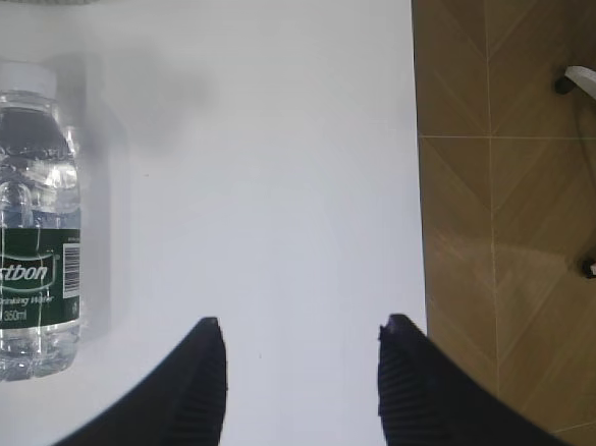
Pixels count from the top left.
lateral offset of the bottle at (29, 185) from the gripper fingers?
left by 14.6 cm
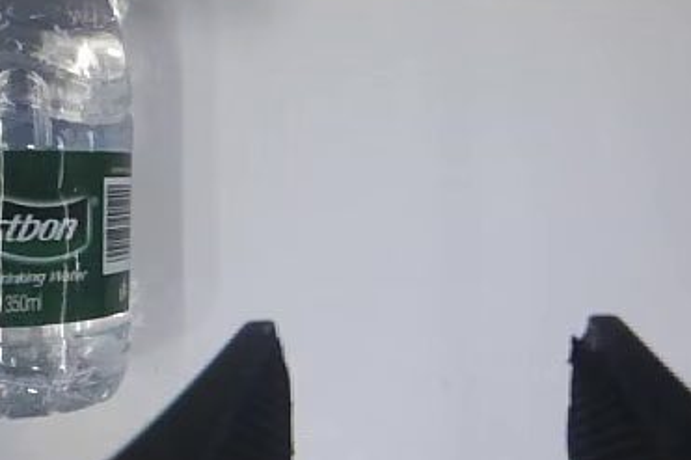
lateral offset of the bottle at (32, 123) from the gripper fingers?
left by 11.9 cm
